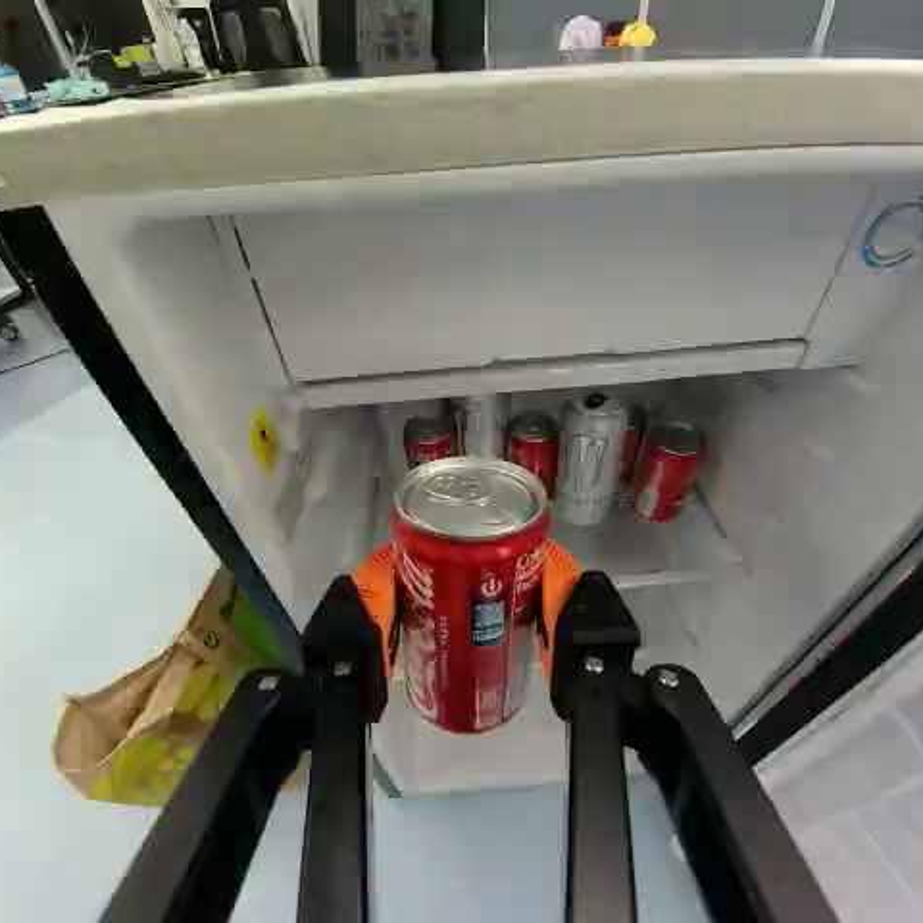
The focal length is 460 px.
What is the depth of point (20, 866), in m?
0.622
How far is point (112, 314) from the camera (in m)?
0.172
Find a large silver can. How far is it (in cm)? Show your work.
Pixel: (593, 422)
Opposite edges: (559, 456), (620, 462)
Span in the image = sqrt((620 - 559)^2 + (462 - 456)^2) = 61 px
Real span: about 6.0 cm
Distance = focal length * real span / span in the image = 460 * 6.0 / 61 = 45.2 cm
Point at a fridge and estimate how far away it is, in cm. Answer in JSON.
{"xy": [841, 306], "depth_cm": 27.9}
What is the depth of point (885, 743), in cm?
28.1
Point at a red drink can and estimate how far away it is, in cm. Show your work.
Pixel: (533, 431)
Opposite edges: (506, 453), (556, 453)
Span in the image = 556 - 506 = 50 px
Real span: about 5.3 cm
Distance = focal length * real span / span in the image = 460 * 5.3 / 50 = 48.8 cm
